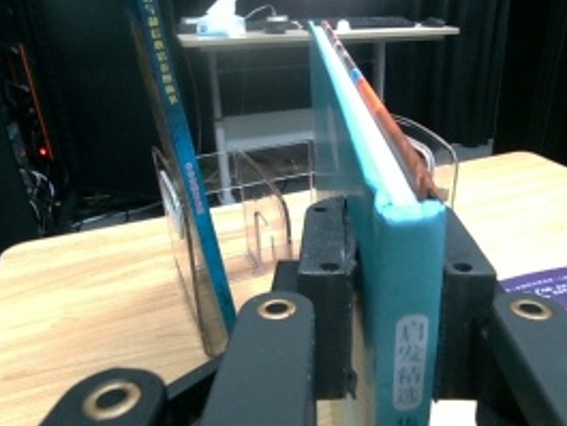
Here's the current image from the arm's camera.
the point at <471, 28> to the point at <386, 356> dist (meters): 2.81
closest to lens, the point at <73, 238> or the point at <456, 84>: point at <73, 238>
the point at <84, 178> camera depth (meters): 2.07
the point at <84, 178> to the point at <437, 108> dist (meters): 1.87
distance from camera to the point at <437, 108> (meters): 2.60
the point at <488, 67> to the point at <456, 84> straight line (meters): 0.24
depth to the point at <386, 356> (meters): 0.07
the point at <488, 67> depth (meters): 2.61
